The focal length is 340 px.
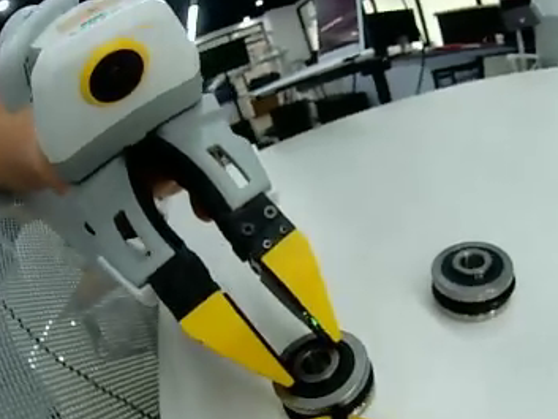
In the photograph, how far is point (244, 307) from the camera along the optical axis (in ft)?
0.686

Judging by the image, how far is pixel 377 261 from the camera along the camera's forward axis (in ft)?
0.658

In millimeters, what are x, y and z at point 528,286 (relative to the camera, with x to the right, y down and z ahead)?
(126, 37, 132)

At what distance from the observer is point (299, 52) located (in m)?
4.765

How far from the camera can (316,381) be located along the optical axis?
0.376 feet

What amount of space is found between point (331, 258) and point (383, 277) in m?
0.046

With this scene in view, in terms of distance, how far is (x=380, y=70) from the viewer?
73.3cm

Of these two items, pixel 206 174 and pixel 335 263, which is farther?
pixel 335 263

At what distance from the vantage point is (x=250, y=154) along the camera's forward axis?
15.0 centimetres

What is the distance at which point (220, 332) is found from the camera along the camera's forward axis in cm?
12.0

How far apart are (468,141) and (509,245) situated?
211mm

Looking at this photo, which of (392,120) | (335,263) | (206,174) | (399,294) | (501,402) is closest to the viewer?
(501,402)

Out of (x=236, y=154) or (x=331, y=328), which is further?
(x=236, y=154)

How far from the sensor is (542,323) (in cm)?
11.1

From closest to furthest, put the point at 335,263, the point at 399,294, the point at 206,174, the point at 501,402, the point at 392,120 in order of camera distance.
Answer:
the point at 501,402
the point at 206,174
the point at 399,294
the point at 335,263
the point at 392,120

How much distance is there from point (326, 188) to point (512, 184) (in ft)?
0.585

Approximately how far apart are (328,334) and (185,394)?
94 mm

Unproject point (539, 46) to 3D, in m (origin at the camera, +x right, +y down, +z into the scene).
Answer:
(1.718, -1.241, 1.608)

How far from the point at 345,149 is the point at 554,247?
0.318 metres

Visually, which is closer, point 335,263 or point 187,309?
point 187,309

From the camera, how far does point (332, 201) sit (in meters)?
0.303

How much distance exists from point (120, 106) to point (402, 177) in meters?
0.254

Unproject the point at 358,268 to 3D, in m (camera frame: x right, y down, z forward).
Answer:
(0.049, 0.036, 0.202)
